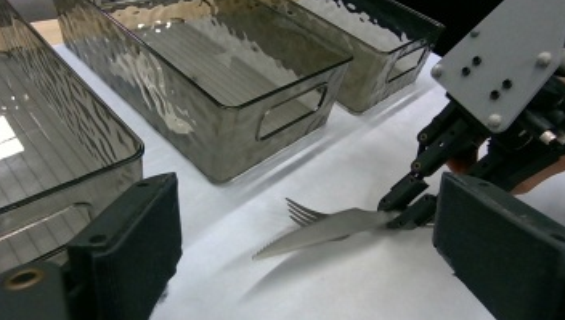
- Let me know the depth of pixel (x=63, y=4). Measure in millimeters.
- It's roughly 320mm from the lens.
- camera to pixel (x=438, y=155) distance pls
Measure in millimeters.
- Somewhere near 244mm.
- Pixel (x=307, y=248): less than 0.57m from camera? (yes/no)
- yes
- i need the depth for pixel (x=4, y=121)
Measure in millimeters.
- Close to 268mm.
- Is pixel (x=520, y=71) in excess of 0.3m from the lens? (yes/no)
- no
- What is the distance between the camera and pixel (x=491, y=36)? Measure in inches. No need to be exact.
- Roughly 7in.
